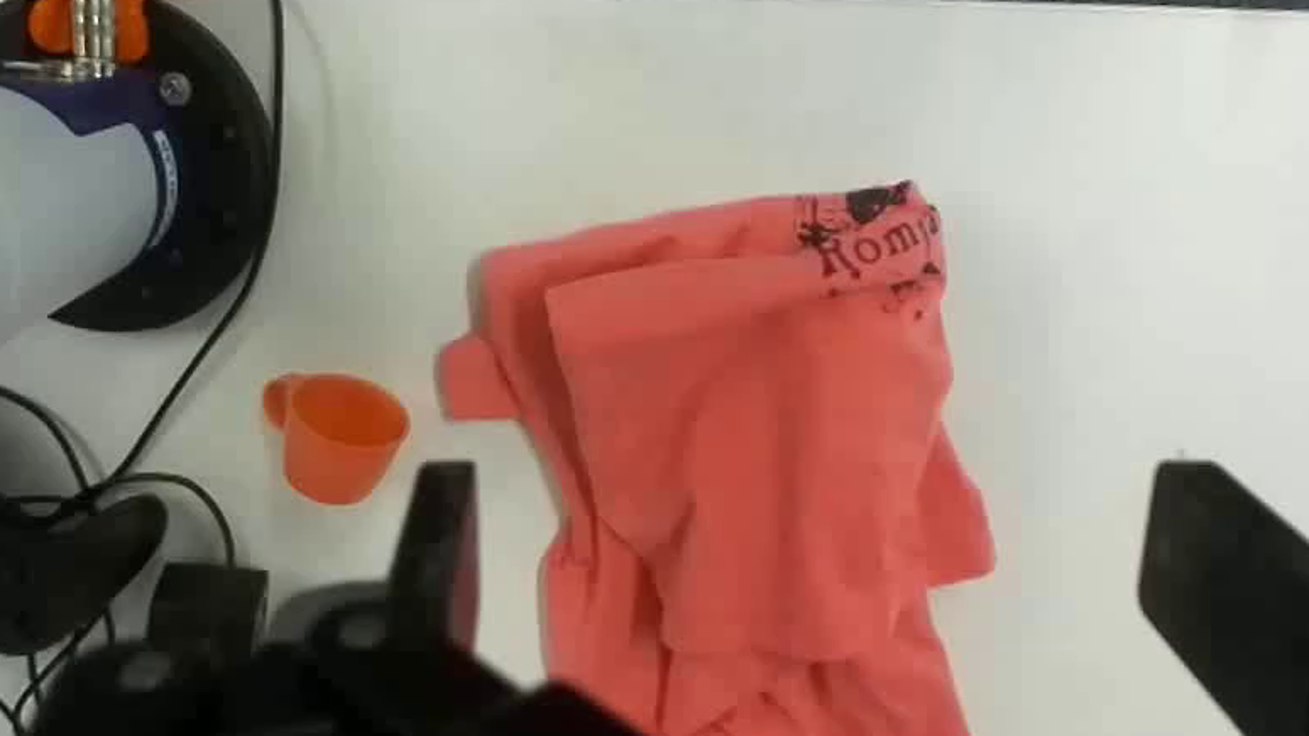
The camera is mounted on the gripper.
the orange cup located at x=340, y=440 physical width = 0.061 meters
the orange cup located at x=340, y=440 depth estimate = 0.587 meters
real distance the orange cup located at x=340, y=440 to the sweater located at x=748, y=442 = 0.191 meters
